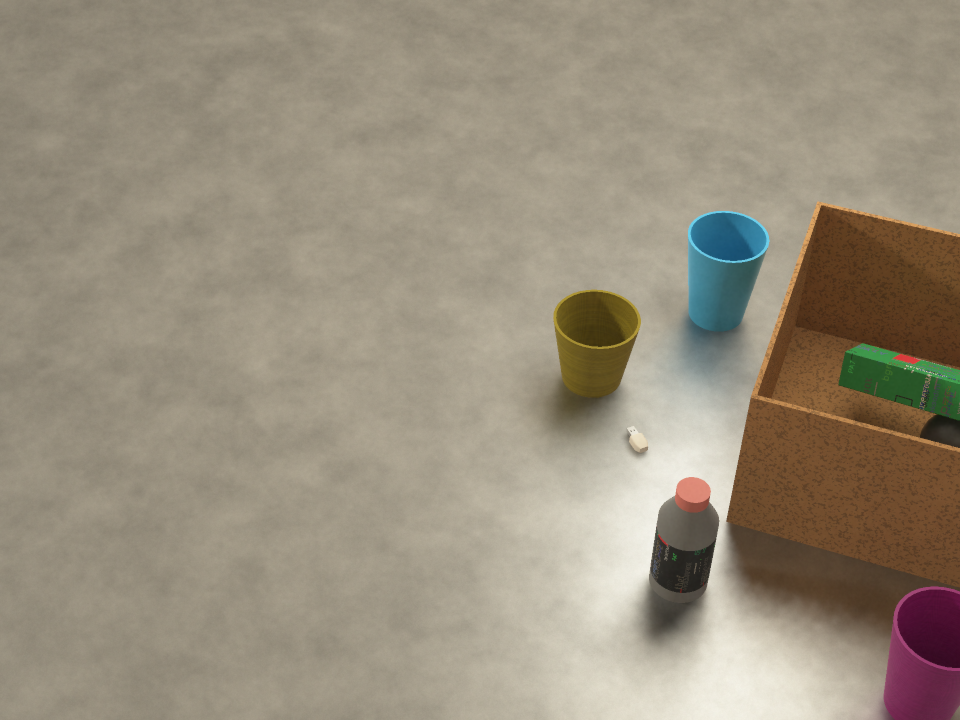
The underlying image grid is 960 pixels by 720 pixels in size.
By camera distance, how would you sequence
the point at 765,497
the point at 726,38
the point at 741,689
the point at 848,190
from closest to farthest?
the point at 741,689 < the point at 765,497 < the point at 848,190 < the point at 726,38

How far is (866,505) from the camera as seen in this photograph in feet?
4.706

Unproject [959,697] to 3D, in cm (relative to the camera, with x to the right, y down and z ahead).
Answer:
(39.8, 28.0, 130.9)

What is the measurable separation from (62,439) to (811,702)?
766mm

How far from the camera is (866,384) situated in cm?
155.8

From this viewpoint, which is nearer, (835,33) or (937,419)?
(937,419)

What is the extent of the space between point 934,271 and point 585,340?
1.189 feet

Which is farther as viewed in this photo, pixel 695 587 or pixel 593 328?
pixel 593 328

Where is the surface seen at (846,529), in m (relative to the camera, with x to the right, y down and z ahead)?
(0.340, 0.157, 1.464)

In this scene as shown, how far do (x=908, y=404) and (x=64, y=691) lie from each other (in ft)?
2.733

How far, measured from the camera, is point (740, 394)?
163.9cm

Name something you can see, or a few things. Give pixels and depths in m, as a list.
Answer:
- bottle (684, 543): 1.385 m

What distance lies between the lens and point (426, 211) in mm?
1847

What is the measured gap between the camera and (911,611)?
52.55 inches

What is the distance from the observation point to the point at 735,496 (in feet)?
4.878

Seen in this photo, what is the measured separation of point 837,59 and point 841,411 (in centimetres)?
66.5

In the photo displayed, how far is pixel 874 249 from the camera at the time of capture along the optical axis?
160.9 centimetres

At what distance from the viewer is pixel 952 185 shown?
190.3 centimetres
